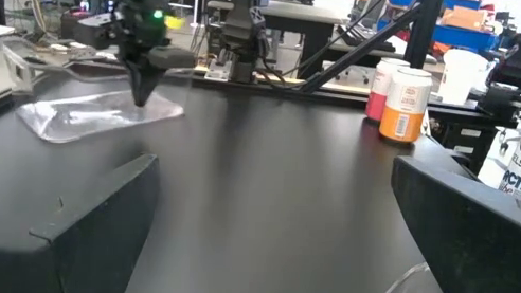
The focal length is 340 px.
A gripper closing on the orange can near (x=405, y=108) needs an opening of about 3 in.
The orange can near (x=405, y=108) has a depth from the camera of 24 in.
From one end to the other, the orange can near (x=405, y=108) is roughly 5 in.
